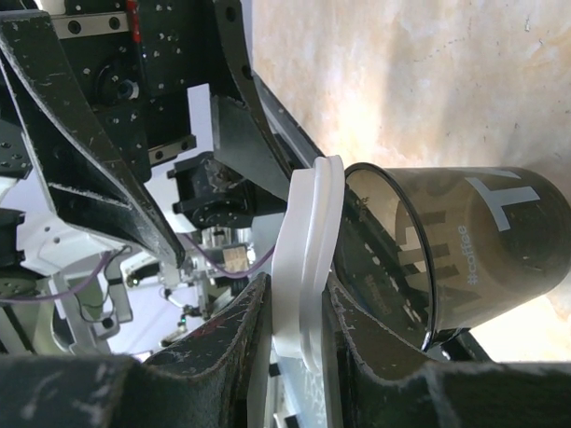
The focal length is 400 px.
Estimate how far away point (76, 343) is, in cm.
68.8
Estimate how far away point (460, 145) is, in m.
0.244
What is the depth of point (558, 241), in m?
0.167
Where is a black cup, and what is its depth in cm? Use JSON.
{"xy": [456, 241], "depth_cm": 14.1}
